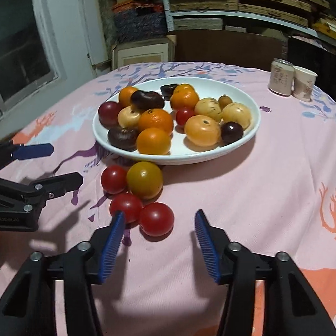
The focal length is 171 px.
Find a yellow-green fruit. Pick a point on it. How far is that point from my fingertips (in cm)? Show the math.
Where the fingertips would meet: pixel (162, 217), depth ~ 12.9 cm
Yellow-green fruit: pixel (144, 179), depth ~ 15.7 cm
Forward = object depth - fingertip depth = 15.7 - 12.9 = 2.8 cm
Right of the fingertips ~ -1.5 cm
Down from the fingertips ~ -2.8 cm
Distance = sqrt(forward**2 + right**2 + down**2) = sqrt(2.8**2 + (-1.5)**2 + (-2.8)**2) = 4.2 cm
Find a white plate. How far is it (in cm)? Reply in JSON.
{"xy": [255, 116], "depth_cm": 20.1}
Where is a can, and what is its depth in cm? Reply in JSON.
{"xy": [281, 76], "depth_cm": 29.1}
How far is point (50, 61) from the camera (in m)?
0.98
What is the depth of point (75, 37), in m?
0.99
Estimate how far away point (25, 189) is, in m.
0.10
